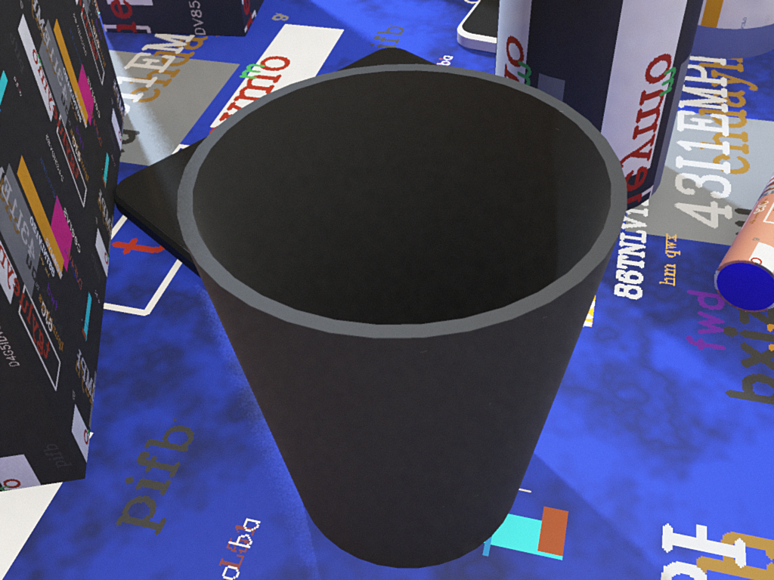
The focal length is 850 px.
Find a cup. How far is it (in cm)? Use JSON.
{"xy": [404, 245], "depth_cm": 22.8}
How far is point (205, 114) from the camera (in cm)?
37.6
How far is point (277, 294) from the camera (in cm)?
21.3
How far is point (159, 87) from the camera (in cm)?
39.4
